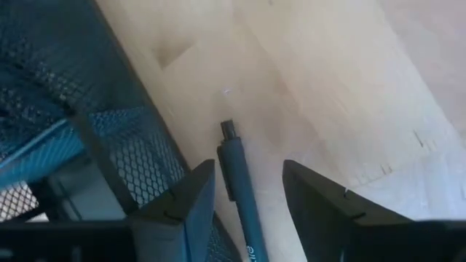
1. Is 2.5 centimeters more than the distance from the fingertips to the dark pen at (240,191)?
yes
